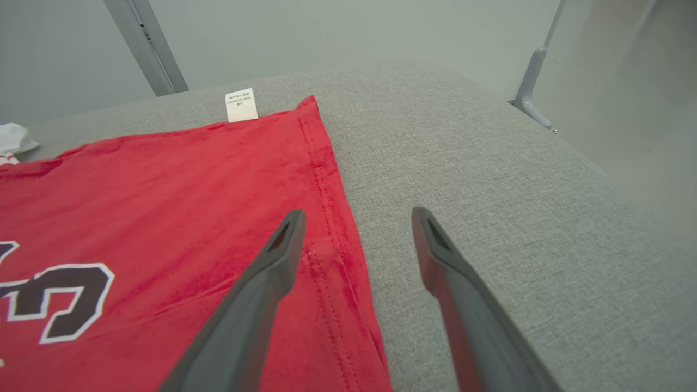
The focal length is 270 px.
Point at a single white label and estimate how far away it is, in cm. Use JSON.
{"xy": [240, 105], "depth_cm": 24.6}
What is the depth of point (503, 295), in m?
0.14
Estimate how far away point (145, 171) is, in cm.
21.0
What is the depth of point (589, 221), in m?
0.18
